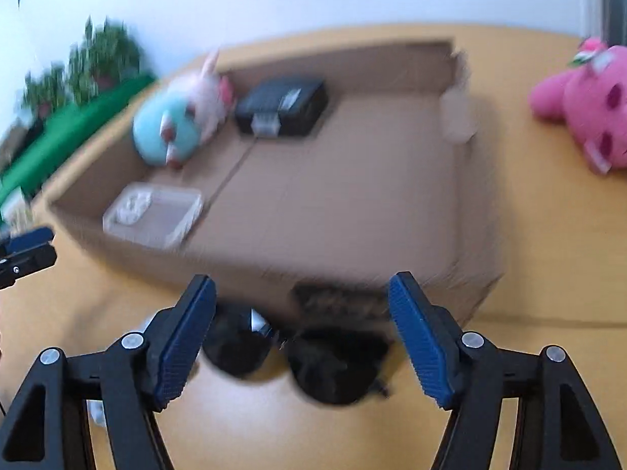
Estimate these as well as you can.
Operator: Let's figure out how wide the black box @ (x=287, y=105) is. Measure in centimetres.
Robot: 12.0cm.
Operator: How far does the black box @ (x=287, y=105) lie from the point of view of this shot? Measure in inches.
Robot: 14.4in.
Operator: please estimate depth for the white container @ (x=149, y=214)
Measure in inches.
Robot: 13.7in.
